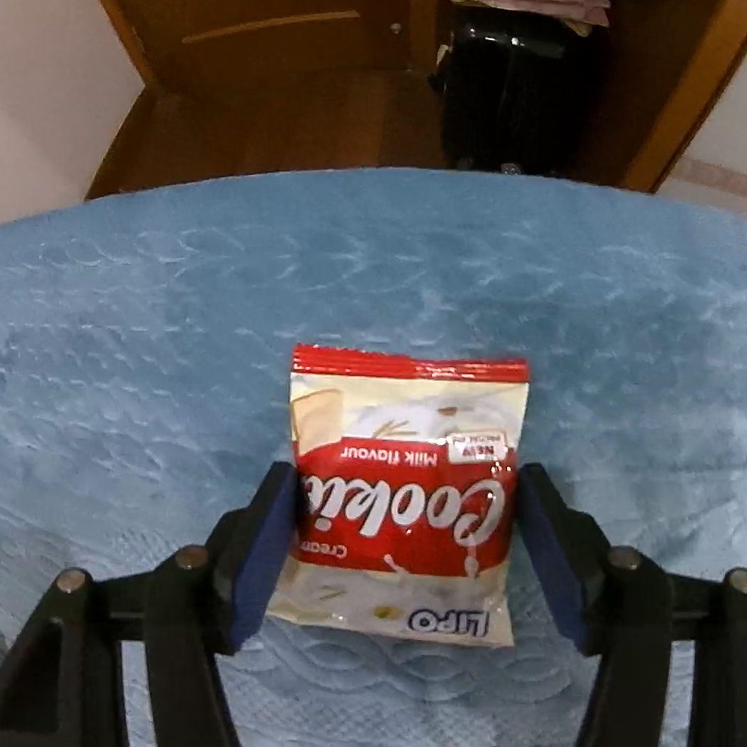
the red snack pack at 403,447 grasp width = 5.6 centimetres
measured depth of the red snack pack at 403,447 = 11.3 centimetres
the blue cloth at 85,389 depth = 12.9 centimetres
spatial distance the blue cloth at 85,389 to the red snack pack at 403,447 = 11.8 centimetres
